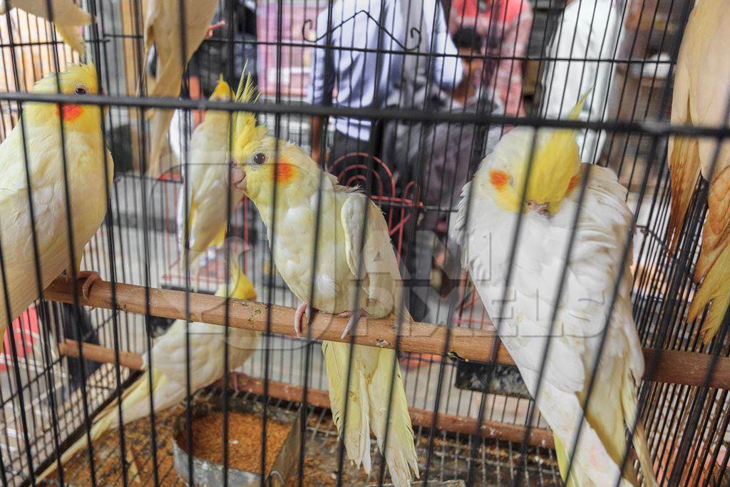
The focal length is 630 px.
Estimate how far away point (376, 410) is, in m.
0.40
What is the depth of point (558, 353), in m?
0.33
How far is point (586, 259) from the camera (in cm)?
32.7
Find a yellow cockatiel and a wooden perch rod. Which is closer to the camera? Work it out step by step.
Yellow cockatiel: at (177, 366), depth ≈ 52.9 cm
Wooden perch rod: at (321, 398), depth ≈ 58.7 cm
Comparison: 52.9 < 58.7
Answer: yellow cockatiel
